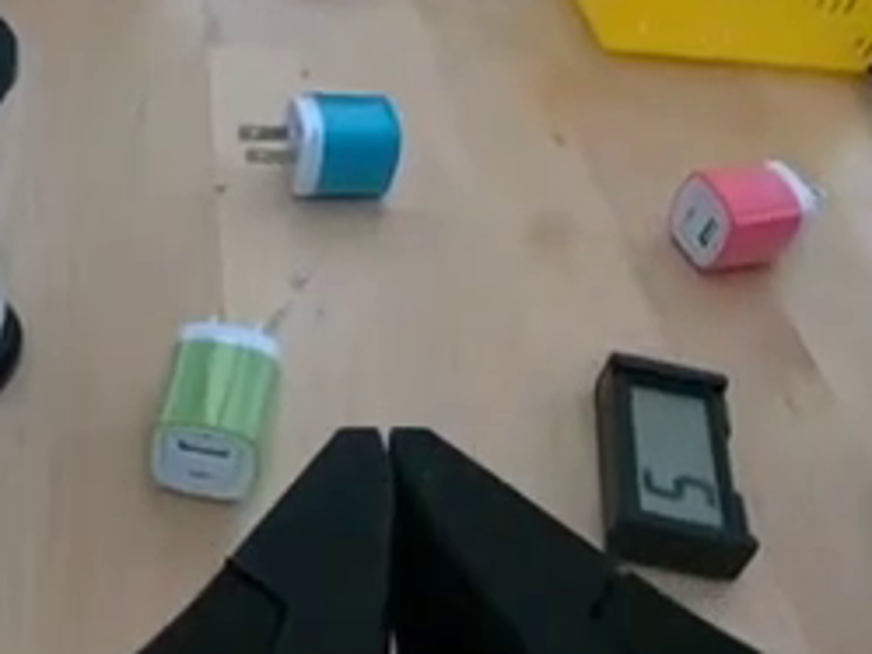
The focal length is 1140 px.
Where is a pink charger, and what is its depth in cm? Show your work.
Pixel: (744, 204)
Opposite edges: (738, 169), (751, 262)
Apparent size = sqrt((751 - 738)**2 + (262 - 169)**2) = 94 px
Physical size ~ 3.1 cm
Distance = focal length * physical size / apparent size = 1140 * 3.1 / 94 = 37.6 cm
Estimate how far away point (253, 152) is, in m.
0.406
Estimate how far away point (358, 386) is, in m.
0.328
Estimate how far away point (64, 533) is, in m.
0.277
